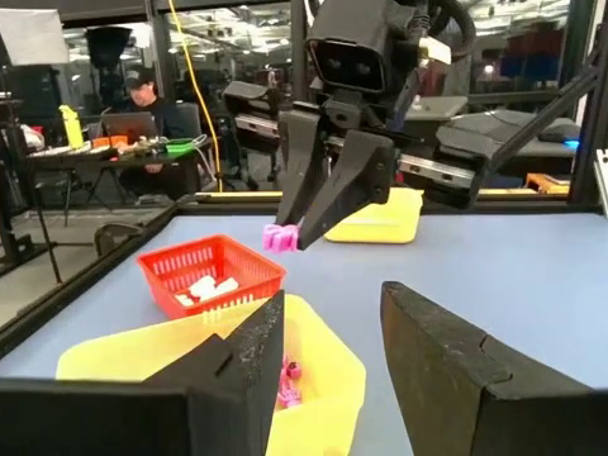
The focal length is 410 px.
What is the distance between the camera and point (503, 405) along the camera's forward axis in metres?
0.05

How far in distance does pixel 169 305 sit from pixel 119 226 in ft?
0.96

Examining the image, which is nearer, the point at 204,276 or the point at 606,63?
the point at 204,276

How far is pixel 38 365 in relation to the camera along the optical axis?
0.37 m

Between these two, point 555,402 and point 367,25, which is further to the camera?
point 367,25

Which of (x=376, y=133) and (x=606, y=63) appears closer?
(x=376, y=133)

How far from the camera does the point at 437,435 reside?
7.3 cm

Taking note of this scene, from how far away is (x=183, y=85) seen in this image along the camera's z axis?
3.29 metres

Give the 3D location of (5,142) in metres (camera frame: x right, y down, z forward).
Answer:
(-1.521, -0.436, 2.009)

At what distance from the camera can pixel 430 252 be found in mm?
584

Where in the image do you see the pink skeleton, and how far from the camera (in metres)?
(281,237), 0.236 metres

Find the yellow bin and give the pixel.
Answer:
(151, 359)

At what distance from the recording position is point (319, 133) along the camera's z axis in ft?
0.89

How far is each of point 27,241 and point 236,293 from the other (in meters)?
3.00

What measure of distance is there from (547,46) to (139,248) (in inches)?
146.03

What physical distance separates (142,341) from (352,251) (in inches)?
13.88

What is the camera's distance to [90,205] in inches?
140.49

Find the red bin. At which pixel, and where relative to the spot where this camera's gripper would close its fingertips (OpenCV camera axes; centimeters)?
(209,259), offset (-12.6, 1.9, 40.9)

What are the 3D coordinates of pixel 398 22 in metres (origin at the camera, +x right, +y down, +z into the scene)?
(0.051, -0.112, 0.226)

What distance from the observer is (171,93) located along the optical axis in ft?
9.72
